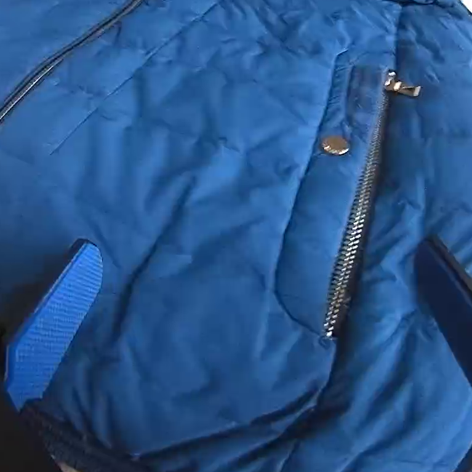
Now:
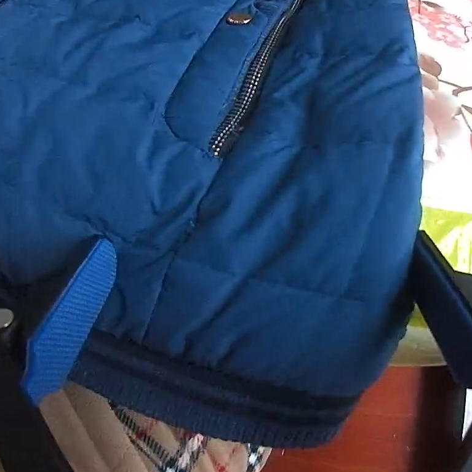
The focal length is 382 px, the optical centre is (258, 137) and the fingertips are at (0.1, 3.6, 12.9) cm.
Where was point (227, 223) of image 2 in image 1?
[350, 417]
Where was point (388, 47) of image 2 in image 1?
out of view
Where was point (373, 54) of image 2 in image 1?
out of view
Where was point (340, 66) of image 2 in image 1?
[444, 228]
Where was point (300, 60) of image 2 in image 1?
[403, 213]
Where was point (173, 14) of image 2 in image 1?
[263, 139]
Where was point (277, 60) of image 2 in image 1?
[377, 204]
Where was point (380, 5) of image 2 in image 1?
out of view
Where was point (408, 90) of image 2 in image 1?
out of view
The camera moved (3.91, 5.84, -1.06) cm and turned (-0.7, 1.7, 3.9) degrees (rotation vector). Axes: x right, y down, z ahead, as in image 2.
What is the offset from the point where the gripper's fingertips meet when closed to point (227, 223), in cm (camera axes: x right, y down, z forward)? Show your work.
Match in image 1: (350, 417)
Lens distortion: too large to triangulate
Depth by eye ≈ 10.3 cm
Right of the camera = (x - centre x) × depth / focal length = (227 - 258) × 10.3 / 382 = -0.8 cm
Down from the camera = (y - centre y) × depth / focal length = (223 - 137) × 10.3 / 382 = 2.3 cm
From the fingertips = (right, down, depth) - fingertips = (-0.8, 2.3, 10.3) - (0.1, 3.6, 12.9) = (-0.9, -1.3, -2.6) cm
Between the fingers? no
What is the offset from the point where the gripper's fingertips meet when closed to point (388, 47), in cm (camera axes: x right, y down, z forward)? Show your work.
Match in image 1: out of view, so can't triangulate
Depth by eye ≈ 15.9 cm
Right of the camera ≈ 5.8 cm
Down from the camera ≈ -4.0 cm
From the fingertips = (right, down, depth) - fingertips = (5.8, -4.0, 15.9) - (0.1, 3.6, 12.9) = (5.7, -7.6, 3.0) cm
Between the fingers? no
